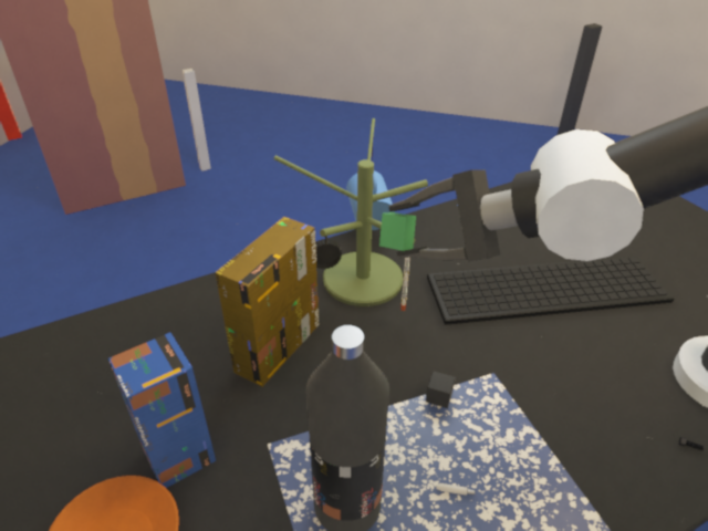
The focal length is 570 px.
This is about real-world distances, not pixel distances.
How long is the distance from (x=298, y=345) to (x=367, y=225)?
242 mm

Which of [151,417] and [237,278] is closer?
[151,417]

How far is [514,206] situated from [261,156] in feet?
7.760

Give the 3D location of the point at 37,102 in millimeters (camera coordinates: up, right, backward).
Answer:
(622, -1209, -2170)

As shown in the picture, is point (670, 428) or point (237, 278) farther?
point (670, 428)

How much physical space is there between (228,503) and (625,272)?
82.8cm

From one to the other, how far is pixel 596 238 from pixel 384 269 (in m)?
0.512

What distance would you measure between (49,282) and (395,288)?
161.0cm

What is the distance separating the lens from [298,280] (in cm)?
88.0

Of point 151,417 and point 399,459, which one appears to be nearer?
point 151,417

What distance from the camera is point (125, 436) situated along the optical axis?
822 mm

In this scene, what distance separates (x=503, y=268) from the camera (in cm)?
110.9

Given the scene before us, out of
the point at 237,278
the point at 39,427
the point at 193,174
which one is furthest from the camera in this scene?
the point at 193,174

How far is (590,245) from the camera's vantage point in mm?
646

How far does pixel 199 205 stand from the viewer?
8.333ft

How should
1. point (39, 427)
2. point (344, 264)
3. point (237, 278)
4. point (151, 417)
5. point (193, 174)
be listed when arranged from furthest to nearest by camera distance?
point (193, 174) > point (344, 264) > point (39, 427) > point (237, 278) > point (151, 417)

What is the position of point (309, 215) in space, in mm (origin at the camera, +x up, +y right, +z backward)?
(220, -196, -2485)

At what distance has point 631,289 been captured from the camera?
3.473 feet

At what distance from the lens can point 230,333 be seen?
853 millimetres

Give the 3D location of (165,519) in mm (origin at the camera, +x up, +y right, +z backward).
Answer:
(-318, -236, -713)

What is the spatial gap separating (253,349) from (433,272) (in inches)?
16.71

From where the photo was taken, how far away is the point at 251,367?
2.877ft

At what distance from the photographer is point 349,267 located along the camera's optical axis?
1.107 m
